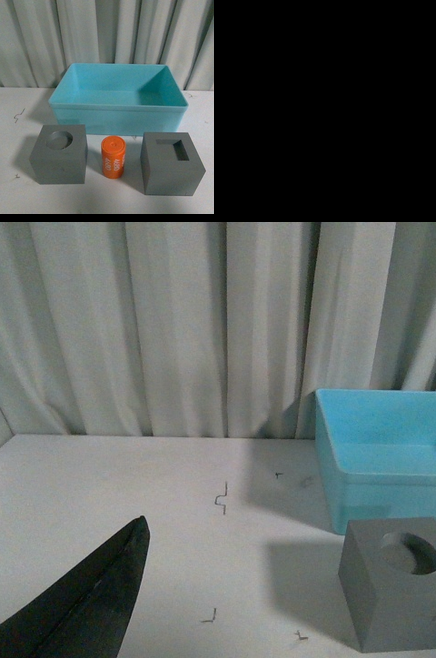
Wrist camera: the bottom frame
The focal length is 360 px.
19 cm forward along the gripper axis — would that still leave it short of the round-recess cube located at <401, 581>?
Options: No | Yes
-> No
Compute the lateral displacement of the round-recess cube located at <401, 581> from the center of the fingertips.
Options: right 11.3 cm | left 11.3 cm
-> right 11.3 cm
